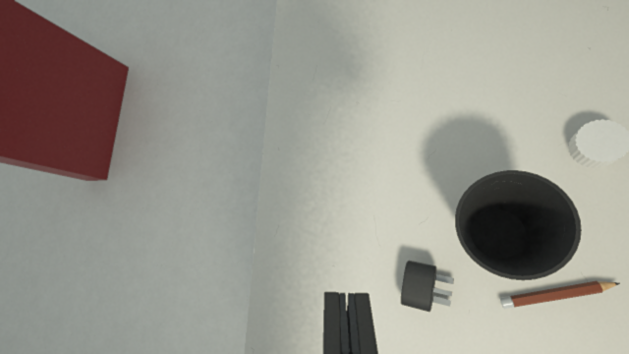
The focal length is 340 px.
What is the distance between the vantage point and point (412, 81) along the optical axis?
0.41 m

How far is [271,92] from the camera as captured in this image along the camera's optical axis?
49.4cm

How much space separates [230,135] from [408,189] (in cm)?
146.2

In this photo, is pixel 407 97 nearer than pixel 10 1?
Yes

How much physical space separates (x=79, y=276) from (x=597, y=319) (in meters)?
2.32

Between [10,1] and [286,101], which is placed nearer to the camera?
[286,101]

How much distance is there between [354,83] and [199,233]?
1431mm

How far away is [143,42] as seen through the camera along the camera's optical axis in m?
2.17

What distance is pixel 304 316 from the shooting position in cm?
40.2

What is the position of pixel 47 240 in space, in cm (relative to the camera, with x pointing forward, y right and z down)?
(210.2, -167.3, 39.7)

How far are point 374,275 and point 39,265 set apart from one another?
2490 millimetres

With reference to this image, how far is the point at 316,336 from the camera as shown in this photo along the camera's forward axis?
0.39 metres

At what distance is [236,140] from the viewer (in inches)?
67.14

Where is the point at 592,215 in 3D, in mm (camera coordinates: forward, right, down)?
(318, 263, 37)

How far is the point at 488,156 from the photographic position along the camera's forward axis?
363mm

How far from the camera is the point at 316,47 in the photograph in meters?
0.48

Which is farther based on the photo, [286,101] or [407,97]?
[286,101]

